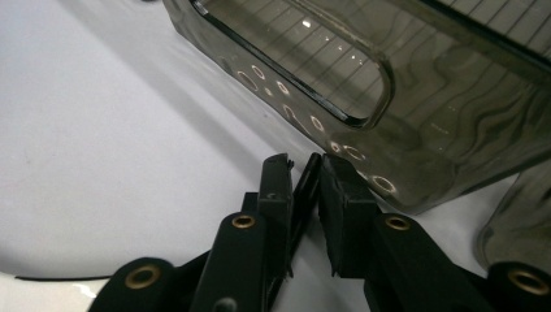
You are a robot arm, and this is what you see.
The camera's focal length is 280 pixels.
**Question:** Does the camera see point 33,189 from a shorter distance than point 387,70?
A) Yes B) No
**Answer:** B

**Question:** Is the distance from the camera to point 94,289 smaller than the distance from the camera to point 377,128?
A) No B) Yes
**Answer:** A

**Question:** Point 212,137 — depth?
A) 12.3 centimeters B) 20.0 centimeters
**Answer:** A

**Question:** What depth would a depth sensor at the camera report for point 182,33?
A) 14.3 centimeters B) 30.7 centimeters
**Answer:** A

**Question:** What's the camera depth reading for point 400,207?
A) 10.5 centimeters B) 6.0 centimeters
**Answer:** A

